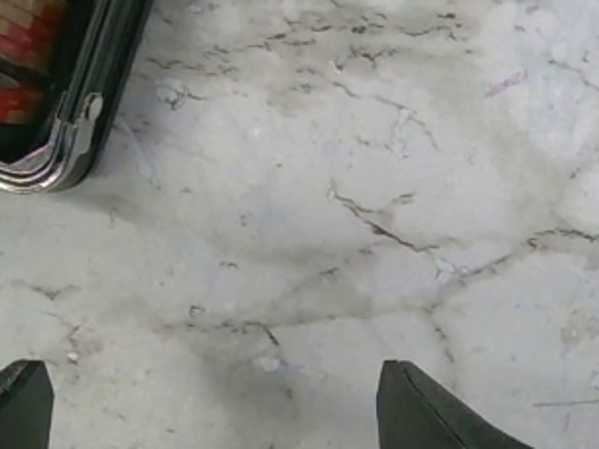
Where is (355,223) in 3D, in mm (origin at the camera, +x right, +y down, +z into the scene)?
(14, 0, 216)

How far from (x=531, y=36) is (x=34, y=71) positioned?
0.383 ft

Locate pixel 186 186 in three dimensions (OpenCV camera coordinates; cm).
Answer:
(-2.9, -1.0, 21.9)

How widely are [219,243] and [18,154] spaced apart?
0.056 metres

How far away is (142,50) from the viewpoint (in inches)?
8.62

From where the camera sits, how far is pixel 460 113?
0.213 metres

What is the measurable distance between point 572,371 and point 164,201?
110 mm

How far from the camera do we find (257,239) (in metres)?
0.218

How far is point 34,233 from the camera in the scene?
22.3cm

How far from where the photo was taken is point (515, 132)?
0.695 feet

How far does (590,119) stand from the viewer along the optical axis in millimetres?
210

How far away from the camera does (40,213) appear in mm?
223

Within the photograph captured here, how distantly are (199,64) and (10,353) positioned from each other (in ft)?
0.302

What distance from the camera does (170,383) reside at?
0.222 m

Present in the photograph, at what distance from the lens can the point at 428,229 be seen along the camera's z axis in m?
0.215

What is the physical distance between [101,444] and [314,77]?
0.111 meters

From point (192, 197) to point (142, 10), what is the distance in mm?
48

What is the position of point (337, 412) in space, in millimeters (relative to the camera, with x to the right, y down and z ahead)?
(9, 48, 218)
